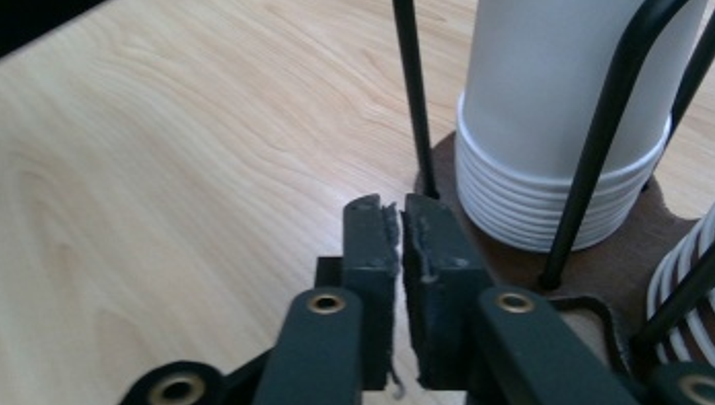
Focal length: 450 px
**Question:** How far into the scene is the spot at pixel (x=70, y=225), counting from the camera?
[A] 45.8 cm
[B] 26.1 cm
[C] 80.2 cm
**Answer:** [B]

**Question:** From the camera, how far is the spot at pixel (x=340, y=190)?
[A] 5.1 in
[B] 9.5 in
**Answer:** [B]

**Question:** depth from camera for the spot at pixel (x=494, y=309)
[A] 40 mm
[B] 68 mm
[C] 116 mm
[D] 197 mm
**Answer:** [B]

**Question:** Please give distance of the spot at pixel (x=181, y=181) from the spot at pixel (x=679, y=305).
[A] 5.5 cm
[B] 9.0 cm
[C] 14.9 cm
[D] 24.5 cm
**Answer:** [D]

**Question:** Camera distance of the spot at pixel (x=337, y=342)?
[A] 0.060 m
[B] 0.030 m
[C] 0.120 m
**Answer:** [A]

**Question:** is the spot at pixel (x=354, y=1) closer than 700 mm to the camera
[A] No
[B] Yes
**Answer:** [B]

